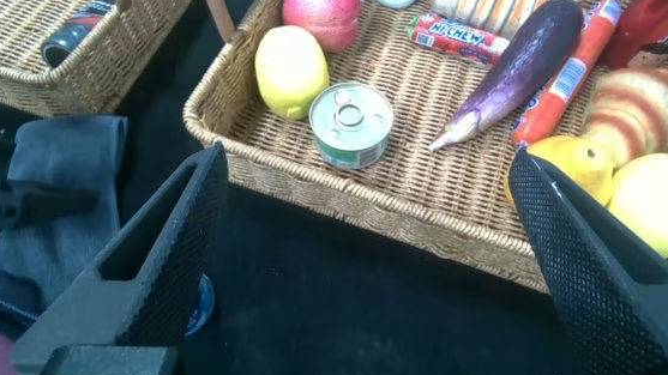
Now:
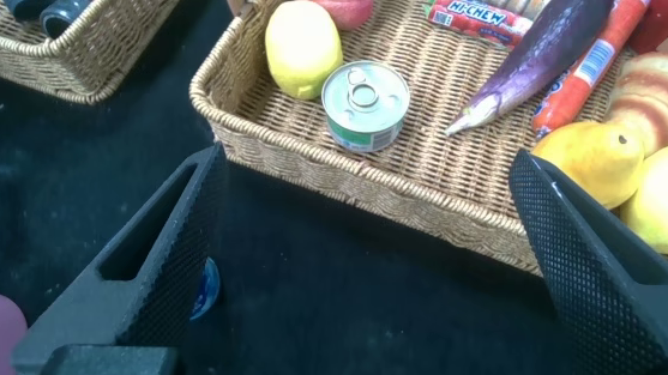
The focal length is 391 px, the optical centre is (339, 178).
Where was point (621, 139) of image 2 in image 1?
[590, 153]
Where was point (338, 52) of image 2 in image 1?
[325, 74]
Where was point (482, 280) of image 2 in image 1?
[467, 290]
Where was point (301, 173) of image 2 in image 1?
[291, 190]
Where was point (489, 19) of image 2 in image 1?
[469, 40]
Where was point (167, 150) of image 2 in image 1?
[162, 170]
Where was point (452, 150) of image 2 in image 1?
[436, 165]
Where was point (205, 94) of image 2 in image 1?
[198, 117]
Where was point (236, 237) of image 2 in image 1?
[230, 254]
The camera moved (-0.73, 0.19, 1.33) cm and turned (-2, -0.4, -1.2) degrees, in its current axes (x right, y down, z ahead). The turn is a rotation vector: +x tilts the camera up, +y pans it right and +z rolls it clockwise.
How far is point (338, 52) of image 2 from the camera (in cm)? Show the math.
Match in image 1: (325, 74)
Lens distortion: small
Corrected for the turn = (325, 74) rotated by (2, 0.4, 1.2) degrees = (330, 59)
Shift in x = 330 - 338 = -8 px, too small to triangulate
Depth by eye ≈ 30.6 cm
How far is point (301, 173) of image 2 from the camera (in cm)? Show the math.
Match in image 1: (291, 190)
Lens distortion: small
Corrected for the turn = (291, 190) rotated by (2, 0.4, 1.2) degrees = (294, 175)
Shift in x = 294 - 301 = -7 px, too small to triangulate
Depth by eye ≈ 29.2 cm
